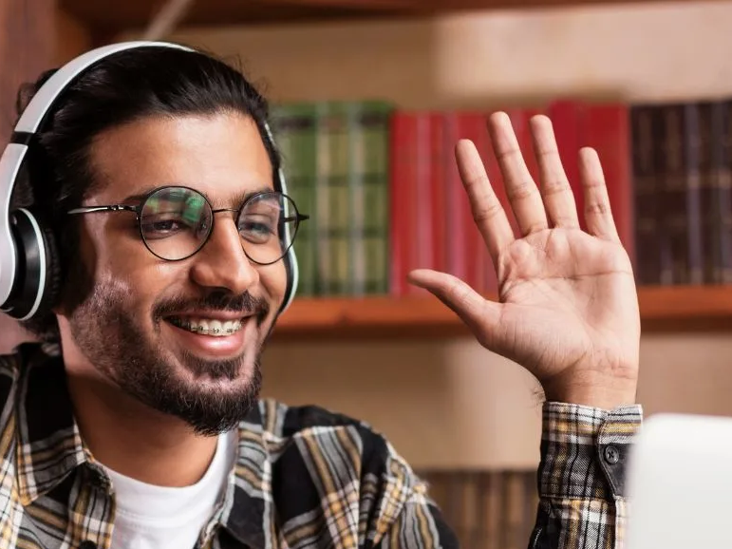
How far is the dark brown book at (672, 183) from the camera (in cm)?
227.0
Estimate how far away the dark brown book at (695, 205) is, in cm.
226.6
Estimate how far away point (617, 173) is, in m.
2.283
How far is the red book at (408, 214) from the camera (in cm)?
233.8
